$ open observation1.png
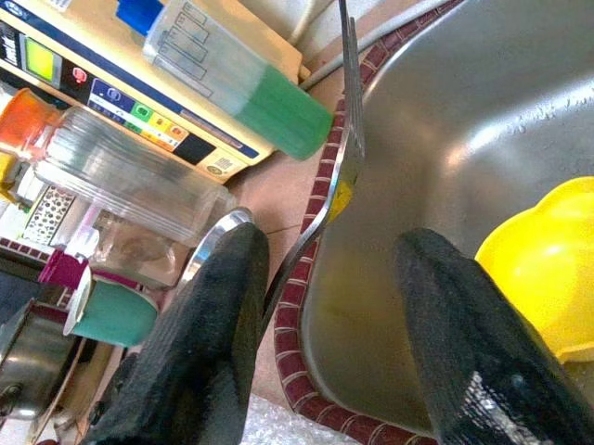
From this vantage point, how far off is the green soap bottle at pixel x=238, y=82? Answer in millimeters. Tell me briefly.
Approximately 307 mm.
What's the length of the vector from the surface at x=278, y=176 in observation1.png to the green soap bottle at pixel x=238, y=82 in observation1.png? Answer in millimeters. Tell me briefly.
Looks like 120 mm.
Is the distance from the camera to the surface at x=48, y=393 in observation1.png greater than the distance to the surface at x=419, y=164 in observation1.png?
Yes
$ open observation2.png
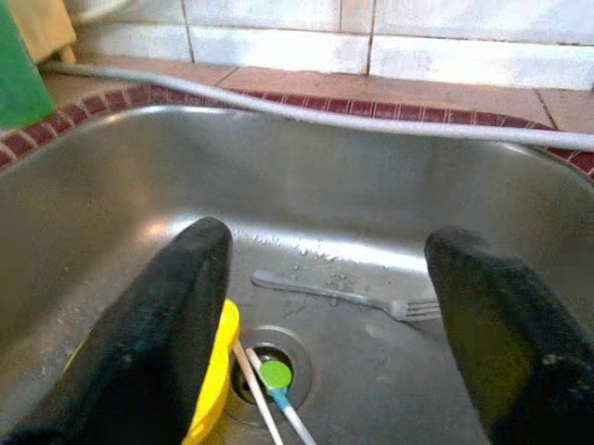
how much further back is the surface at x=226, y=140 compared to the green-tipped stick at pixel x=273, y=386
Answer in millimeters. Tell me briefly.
I'd say 61 mm.
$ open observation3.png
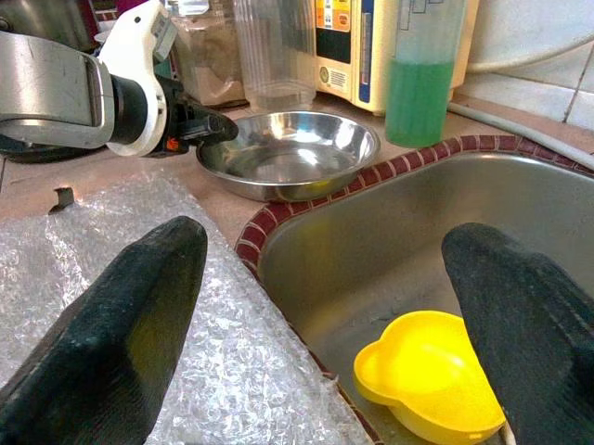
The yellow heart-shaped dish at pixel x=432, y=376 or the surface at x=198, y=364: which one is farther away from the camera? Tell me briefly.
The more distant is the yellow heart-shaped dish at pixel x=432, y=376.
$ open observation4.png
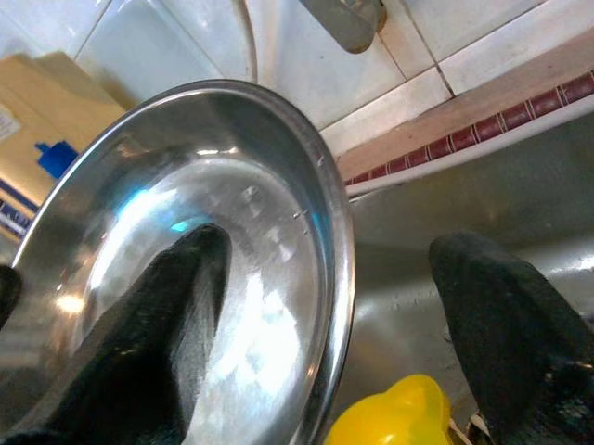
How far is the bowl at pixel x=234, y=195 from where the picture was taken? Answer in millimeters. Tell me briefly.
Somewhere near 157 mm.
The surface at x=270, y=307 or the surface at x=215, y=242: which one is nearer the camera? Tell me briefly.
The surface at x=215, y=242, by the look of it.
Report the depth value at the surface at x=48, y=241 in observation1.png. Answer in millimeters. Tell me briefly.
That's 447 mm.
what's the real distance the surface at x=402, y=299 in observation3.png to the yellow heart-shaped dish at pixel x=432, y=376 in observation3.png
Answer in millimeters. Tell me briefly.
That's roughly 103 mm.
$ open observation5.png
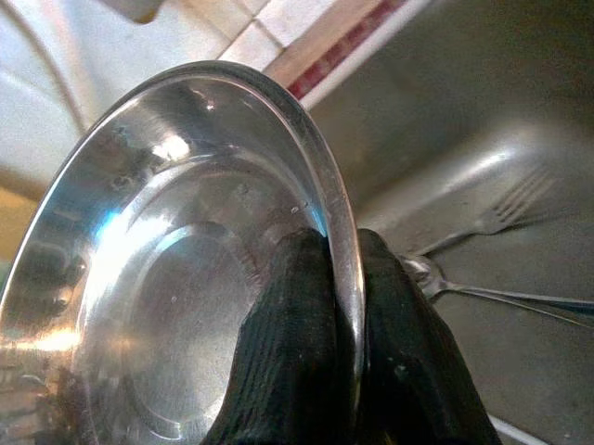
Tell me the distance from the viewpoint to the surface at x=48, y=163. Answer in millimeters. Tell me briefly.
Estimated at 392 mm.
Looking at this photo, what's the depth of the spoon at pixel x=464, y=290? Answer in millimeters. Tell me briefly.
I'd say 274 mm.
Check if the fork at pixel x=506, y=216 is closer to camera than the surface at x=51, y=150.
Yes
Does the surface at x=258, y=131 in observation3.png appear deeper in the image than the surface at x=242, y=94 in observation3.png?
No
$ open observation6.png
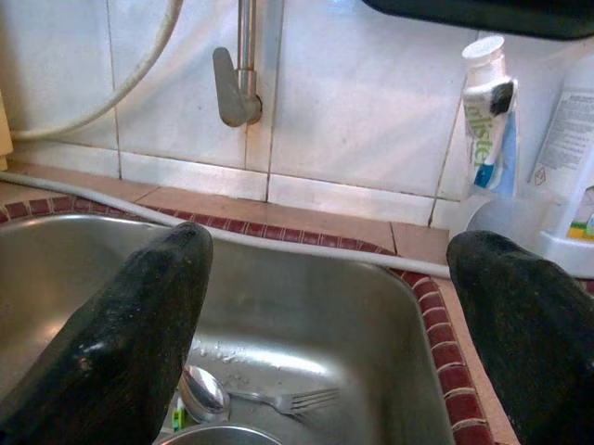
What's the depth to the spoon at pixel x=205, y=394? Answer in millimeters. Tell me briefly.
The camera is 362 mm from the spoon at pixel x=205, y=394.
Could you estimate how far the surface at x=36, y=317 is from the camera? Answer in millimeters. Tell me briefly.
Looks like 379 mm.
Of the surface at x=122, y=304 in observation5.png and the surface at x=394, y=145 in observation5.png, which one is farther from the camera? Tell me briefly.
The surface at x=394, y=145 in observation5.png, by depth.
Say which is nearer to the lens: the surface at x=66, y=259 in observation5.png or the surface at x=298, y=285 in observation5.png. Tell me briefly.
The nearer one is the surface at x=298, y=285 in observation5.png.
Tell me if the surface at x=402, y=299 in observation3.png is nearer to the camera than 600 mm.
Yes
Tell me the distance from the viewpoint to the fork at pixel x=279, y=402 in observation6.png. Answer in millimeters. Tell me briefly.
366 mm.
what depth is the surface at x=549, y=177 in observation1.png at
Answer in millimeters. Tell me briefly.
It's roughly 327 mm from the lens.
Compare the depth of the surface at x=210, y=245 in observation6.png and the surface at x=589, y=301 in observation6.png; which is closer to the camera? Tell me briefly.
The surface at x=589, y=301 in observation6.png is closest.
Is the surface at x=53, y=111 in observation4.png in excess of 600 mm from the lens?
No
